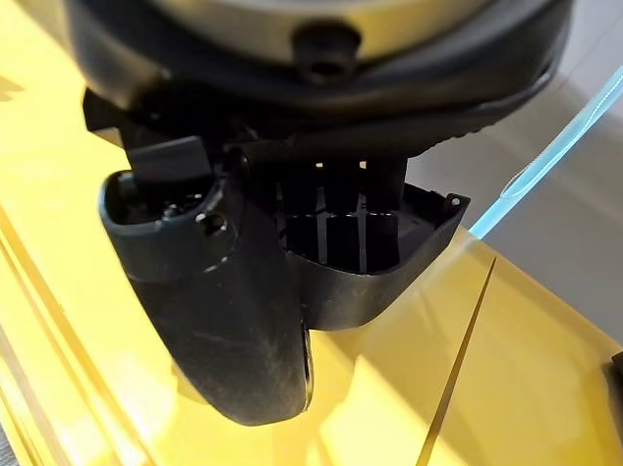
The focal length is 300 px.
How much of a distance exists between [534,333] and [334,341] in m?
0.241

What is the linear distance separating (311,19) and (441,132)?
31 mm

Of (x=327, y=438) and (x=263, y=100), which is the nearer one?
(x=263, y=100)

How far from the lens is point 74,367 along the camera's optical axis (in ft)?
0.336

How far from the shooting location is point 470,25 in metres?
0.044

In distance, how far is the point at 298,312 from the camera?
0.072 metres

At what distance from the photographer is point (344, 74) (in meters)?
0.049

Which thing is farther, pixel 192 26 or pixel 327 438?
pixel 327 438

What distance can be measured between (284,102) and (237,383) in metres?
0.060

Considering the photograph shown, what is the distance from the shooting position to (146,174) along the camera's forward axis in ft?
0.178

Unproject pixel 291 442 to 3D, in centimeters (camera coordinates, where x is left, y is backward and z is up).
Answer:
(0.8, -11.9, -8.6)

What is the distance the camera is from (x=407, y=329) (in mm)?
204

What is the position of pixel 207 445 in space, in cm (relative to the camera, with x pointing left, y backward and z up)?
(3.8, -10.5, -7.8)

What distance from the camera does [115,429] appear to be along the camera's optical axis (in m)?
0.097

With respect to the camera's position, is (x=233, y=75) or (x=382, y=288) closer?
(x=233, y=75)

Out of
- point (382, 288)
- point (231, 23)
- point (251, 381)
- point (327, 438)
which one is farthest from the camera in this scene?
point (327, 438)

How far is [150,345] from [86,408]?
2.8 centimetres

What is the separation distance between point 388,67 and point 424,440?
16.7cm

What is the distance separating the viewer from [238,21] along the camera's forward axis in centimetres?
4.4

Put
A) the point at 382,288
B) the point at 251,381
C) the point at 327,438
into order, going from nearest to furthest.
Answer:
the point at 251,381, the point at 382,288, the point at 327,438

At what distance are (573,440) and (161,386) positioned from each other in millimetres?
265

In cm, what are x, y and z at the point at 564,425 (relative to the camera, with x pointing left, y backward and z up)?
(-18.0, -20.3, -13.7)

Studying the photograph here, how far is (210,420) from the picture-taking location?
11.2 cm
